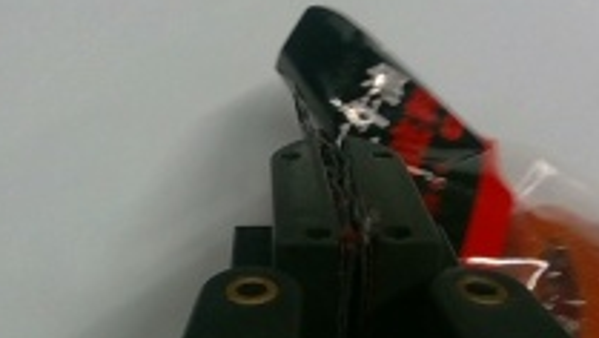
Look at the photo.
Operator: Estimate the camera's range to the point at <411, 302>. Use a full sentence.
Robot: The distance between the lens and the point at <411, 302> is 3.1 inches.
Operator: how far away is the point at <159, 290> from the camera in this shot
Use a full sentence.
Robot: The z-distance from the camera to the point at <159, 290> is 6.6 inches.
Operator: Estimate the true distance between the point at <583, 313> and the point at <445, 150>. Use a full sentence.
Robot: From the point at <583, 313> to the point at <445, 150> it is 1.7 inches.
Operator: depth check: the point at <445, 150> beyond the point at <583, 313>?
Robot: Yes
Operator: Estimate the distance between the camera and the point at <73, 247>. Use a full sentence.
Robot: In camera coordinates, the point at <73, 247> has a depth of 6.8 inches.
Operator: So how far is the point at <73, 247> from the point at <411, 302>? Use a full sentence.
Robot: The point at <73, 247> and the point at <411, 302> sit about 4.8 inches from each other.
